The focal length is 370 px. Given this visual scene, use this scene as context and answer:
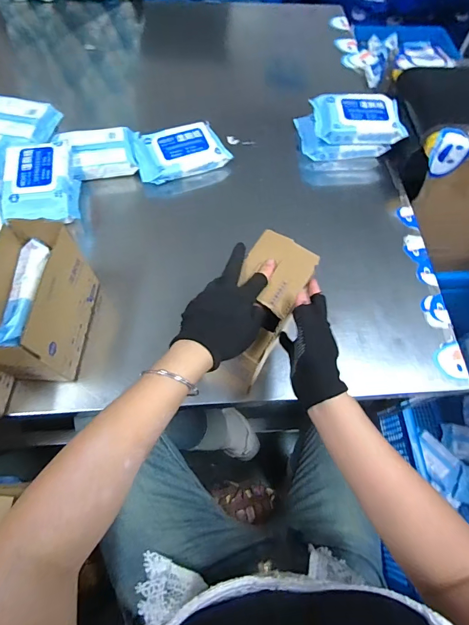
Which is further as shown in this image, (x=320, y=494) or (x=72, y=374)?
(x=320, y=494)

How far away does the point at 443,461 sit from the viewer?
4.146 ft

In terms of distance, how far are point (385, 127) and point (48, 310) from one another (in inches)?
27.77

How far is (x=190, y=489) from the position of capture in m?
0.583

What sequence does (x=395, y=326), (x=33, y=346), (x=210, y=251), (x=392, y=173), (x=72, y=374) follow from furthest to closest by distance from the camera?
(x=392, y=173)
(x=210, y=251)
(x=395, y=326)
(x=72, y=374)
(x=33, y=346)

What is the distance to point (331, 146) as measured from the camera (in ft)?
2.492

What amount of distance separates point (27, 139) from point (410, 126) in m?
0.783

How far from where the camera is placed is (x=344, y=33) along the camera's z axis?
1.029 meters

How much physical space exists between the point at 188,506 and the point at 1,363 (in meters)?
0.337

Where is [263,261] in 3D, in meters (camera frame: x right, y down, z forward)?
(0.038, -0.067, 0.483)

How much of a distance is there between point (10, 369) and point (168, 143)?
0.499 meters

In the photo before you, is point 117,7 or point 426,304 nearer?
point 426,304

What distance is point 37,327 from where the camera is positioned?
0.454m

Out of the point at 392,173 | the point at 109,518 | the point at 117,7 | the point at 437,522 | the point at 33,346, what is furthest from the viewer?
the point at 117,7

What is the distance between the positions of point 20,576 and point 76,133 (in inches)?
28.28

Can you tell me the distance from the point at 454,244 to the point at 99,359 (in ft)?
3.871

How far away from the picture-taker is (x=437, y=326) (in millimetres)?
633

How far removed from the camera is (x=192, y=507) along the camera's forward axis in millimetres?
565

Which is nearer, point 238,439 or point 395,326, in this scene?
point 395,326

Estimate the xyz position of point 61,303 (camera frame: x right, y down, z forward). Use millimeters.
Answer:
(-238, -12, 509)

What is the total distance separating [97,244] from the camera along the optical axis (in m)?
0.724

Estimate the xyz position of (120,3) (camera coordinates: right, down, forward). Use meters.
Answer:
(-0.315, -0.856, 1.021)

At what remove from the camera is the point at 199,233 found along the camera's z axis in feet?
2.368
